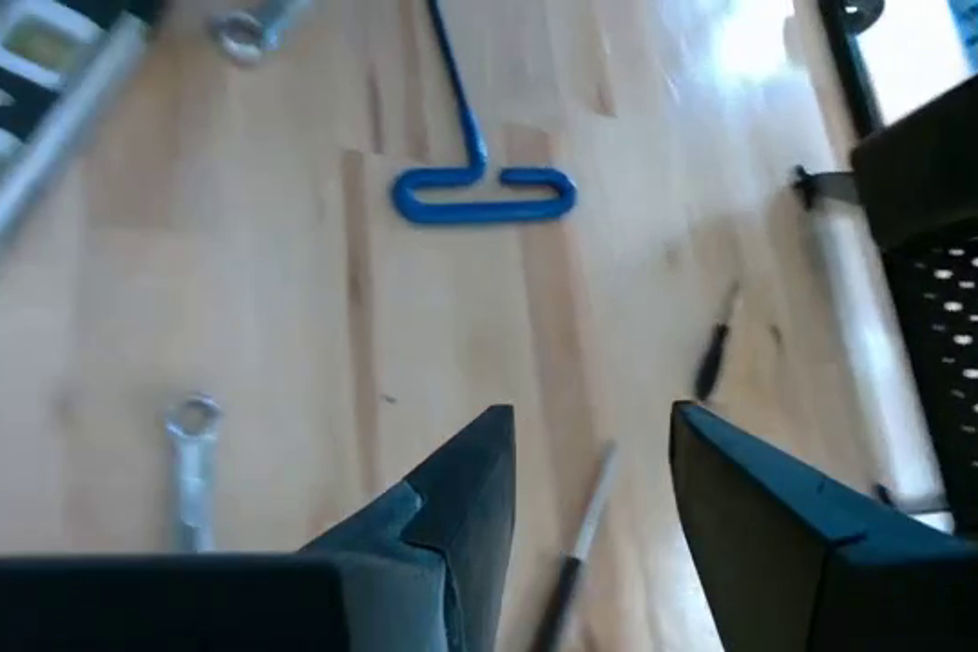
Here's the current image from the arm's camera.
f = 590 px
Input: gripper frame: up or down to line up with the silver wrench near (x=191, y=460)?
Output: down
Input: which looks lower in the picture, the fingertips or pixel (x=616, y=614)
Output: pixel (x=616, y=614)
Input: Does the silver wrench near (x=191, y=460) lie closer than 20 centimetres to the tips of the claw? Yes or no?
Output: yes
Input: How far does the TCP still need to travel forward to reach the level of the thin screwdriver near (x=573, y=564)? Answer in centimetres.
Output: 11.1 centimetres
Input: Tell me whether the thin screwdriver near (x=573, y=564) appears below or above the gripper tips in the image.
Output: below
